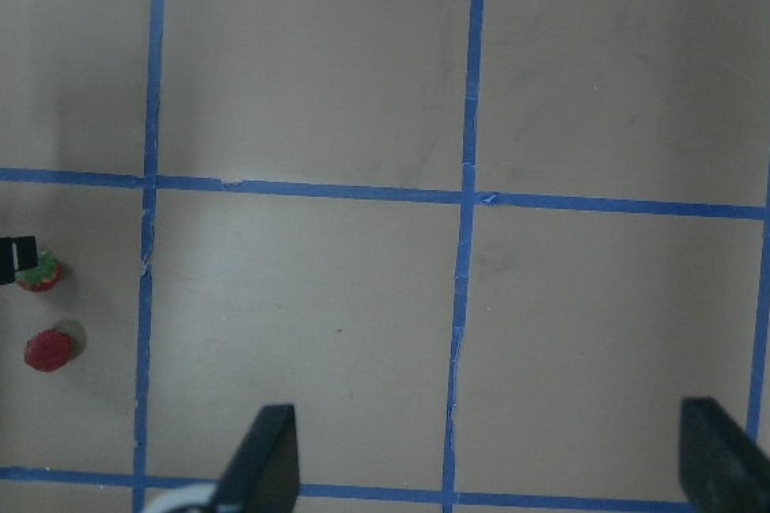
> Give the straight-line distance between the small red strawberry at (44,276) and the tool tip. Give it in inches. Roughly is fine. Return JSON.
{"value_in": 17}
